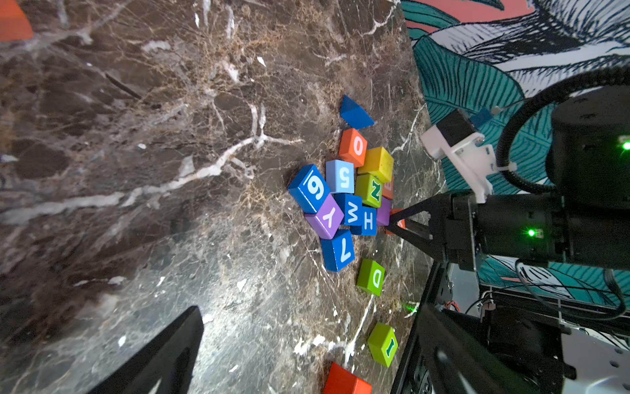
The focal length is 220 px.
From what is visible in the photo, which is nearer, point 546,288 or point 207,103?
point 207,103

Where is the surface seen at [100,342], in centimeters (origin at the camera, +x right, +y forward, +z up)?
(-10.0, 10.6, -6.8)

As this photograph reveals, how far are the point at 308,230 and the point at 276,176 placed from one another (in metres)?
0.06

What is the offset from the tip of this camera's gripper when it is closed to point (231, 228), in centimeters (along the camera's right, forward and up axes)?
(-5.4, 5.8, 2.6)

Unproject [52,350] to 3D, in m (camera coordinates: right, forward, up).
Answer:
(-0.111, 0.096, -0.065)

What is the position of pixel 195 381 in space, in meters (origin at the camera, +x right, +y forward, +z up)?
(-0.068, 0.132, -0.107)

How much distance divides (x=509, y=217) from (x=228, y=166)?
0.745 feet

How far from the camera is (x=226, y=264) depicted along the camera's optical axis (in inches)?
5.87

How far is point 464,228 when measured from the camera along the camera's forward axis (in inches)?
7.57

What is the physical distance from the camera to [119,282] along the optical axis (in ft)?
0.37

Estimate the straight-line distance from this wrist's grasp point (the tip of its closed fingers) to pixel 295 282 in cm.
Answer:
9.5

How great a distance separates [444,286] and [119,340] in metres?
0.44

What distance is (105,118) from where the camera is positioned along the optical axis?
0.11 metres

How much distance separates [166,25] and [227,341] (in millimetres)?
191

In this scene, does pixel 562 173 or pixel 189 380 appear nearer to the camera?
pixel 189 380

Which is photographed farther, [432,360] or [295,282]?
[295,282]

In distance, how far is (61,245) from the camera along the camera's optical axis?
0.10 meters

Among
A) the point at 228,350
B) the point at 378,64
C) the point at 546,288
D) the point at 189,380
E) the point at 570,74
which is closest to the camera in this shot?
the point at 189,380

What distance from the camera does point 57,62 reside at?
0.10 metres

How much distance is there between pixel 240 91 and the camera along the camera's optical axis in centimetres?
16.5

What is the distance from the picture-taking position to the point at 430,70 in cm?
45.9

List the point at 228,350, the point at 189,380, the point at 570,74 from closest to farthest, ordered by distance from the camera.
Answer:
the point at 189,380 < the point at 228,350 < the point at 570,74

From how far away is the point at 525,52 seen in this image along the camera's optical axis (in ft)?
1.23

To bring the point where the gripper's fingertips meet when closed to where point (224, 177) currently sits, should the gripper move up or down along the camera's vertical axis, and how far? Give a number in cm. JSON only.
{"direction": "up", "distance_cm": 6.0}

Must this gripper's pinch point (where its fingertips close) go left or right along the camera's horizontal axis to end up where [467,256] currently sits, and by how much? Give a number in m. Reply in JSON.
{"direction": "right", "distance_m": 0.138}

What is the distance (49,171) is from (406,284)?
1.220 ft

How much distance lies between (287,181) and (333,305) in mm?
124
